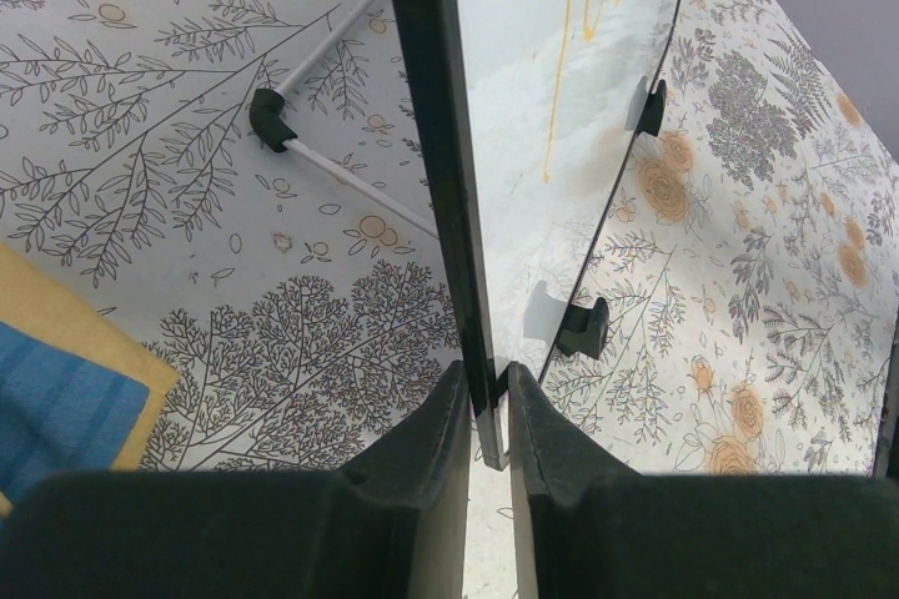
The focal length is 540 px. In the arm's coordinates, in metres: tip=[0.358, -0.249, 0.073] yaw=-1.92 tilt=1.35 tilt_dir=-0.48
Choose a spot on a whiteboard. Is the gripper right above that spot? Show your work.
Whiteboard: at (561, 56)
Going straight down, the gripper lands at: (406, 420)
Error right in the picture: about -0.024 m (measured parallel to the ground, though from here the point appears right of the landing spot)
Error up in the picture: about 0.041 m
Picture right, in the arm's axes = (cos(yaw), sin(yaw)) = (cos(-1.92), sin(-1.92)) = (-0.342, -0.940)
Picture up, in the arm's axes = (-sin(yaw), cos(yaw)) = (0.940, -0.342)
Move = error right * picture right + error up * picture up = -0.024 * (-0.342, -0.940) + 0.041 * (0.940, -0.342) = (0.047, 0.009) m
Target = tip + move = (0.358, -0.249) + (0.047, 0.009) = (0.405, -0.240) m
Distance to move = sqrt(0.047^2 + 0.009^2) = 0.048 m
Lined up (within 0.02 m)? 0.048 >= 0.02, so no
